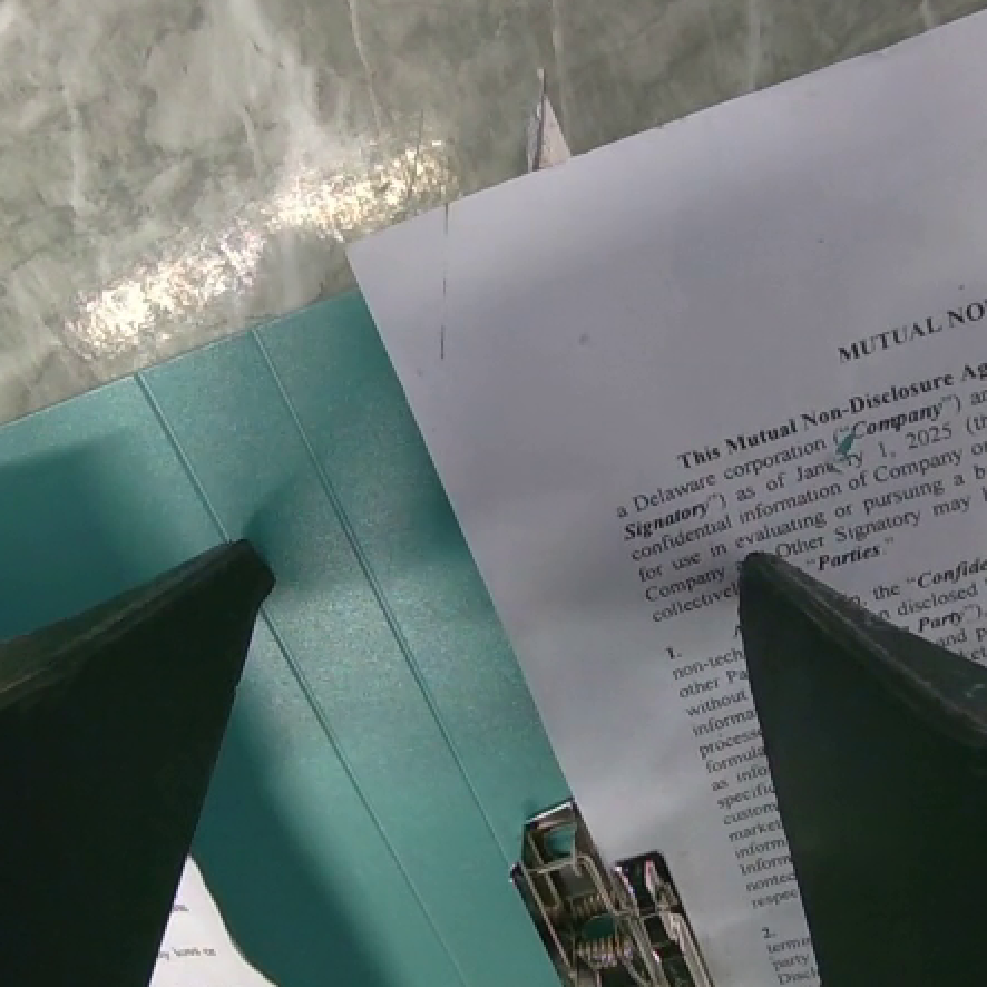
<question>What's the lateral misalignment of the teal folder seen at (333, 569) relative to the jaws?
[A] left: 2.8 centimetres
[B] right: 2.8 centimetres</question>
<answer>A</answer>
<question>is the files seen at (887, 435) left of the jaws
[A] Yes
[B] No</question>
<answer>B</answer>
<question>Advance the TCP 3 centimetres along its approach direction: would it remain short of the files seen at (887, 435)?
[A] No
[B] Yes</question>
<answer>A</answer>
